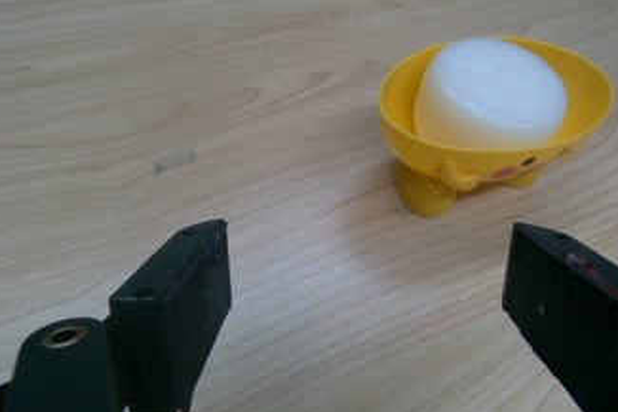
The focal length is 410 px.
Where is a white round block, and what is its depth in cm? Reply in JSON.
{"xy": [493, 90], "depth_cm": 17.6}
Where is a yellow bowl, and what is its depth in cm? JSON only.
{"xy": [434, 150], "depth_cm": 16.9}
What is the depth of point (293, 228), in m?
0.202
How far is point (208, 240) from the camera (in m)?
0.087
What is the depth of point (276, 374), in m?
0.164
